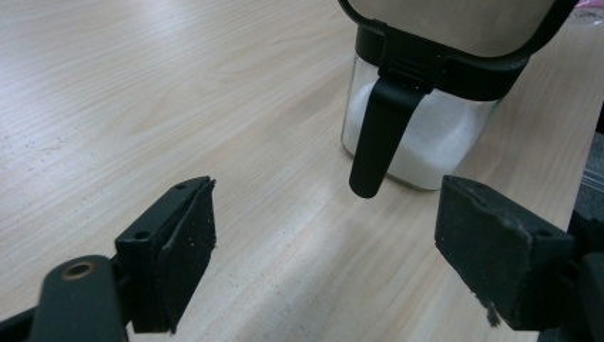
| distance the jar at 419,134 to the surface at 460,16 (centimeters) | 6.8 |
| nearer to lens (the jar at 419,134 / the surface at 304,116) | jar at 419,134 |
| depth order the surface at 173,123 vs the surface at 410,33 - farther | surface at 173,123 |
| camera proximity the surface at 460,16 vs the surface at 177,76 | surface at 460,16 |
| farther item, the surface at 563,131 vs the surface at 153,291 | surface at 563,131 |
